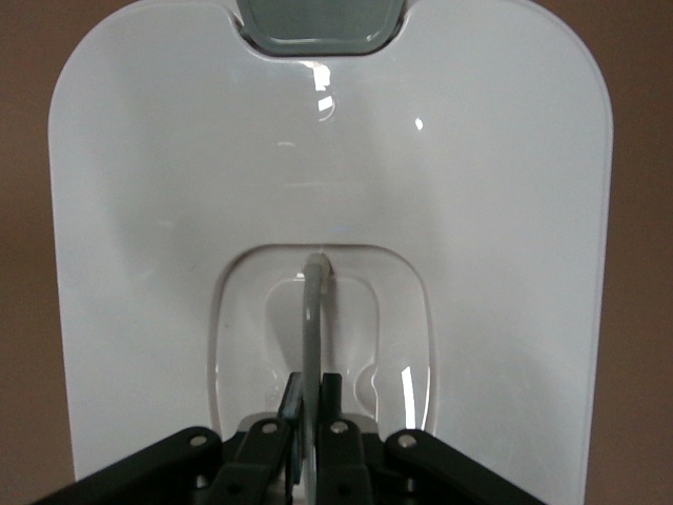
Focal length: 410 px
Question: How far back from the lens is the surface at 198,138? I need it in centimetres.
Answer: 16.3 cm

Question: The lid at 337,158 to the surface at 137,49, how far? I need it in centimetres.
Answer: 8.9 cm

Question: distance the surface at 501,428 and the surface at 198,138
I need it in centimetres.
Answer: 17.4 cm

Question: The surface at 281,345 to the surface at 188,216, how far? I need it in centimetres.
Answer: 6.7 cm

Question: Distance from the surface at 430,194 to the surface at 473,116? I need it in centimetres.
Answer: 3.3 cm

